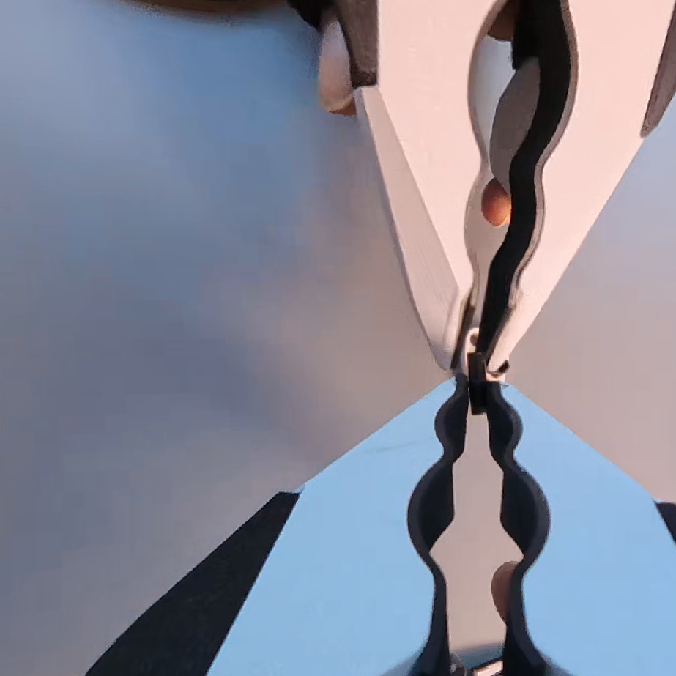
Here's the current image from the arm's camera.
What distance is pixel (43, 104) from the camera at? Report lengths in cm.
~21 centimeters
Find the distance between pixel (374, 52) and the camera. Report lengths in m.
~0.12 meters
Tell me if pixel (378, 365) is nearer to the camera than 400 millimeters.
Yes
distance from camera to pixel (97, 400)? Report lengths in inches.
~8 inches
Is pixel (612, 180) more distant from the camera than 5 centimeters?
Yes
